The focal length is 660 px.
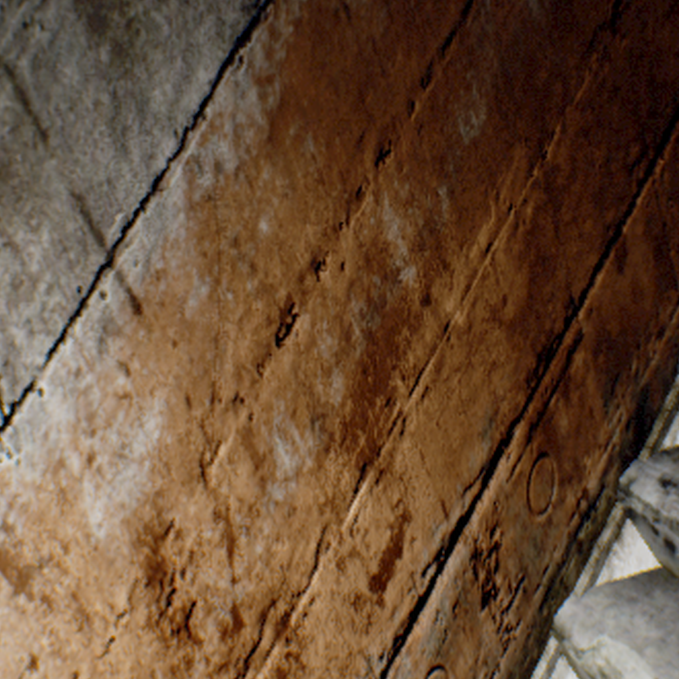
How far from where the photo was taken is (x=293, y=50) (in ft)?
3.00

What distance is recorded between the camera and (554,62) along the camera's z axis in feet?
3.55

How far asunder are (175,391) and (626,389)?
3.03 feet

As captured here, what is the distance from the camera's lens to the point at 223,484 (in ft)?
3.59

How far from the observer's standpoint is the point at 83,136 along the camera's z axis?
0.86m

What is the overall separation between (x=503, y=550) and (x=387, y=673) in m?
0.30

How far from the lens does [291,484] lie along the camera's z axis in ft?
3.75

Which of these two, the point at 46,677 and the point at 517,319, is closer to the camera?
the point at 46,677

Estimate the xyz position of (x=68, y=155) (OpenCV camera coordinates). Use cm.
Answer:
(-34, -24, 86)

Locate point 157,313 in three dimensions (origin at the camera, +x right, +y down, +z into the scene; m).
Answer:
(-0.25, -0.05, 0.97)

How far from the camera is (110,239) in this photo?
92 cm

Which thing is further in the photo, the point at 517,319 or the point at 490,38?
the point at 517,319

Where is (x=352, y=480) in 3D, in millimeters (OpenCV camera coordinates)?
(30, 226, 1186)

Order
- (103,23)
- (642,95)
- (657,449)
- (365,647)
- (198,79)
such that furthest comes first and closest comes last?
1. (657,449)
2. (365,647)
3. (642,95)
4. (198,79)
5. (103,23)

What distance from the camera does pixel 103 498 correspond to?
1.03m

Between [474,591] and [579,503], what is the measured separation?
28cm

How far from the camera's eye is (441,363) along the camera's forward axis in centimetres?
118

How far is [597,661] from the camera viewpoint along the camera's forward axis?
1.38m

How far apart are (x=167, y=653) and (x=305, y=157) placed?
783 millimetres

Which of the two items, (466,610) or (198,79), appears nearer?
(198,79)

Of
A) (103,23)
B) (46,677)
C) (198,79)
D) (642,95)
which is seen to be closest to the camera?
(103,23)

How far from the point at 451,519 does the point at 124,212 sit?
31.8 inches

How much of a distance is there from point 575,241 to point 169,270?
75 cm
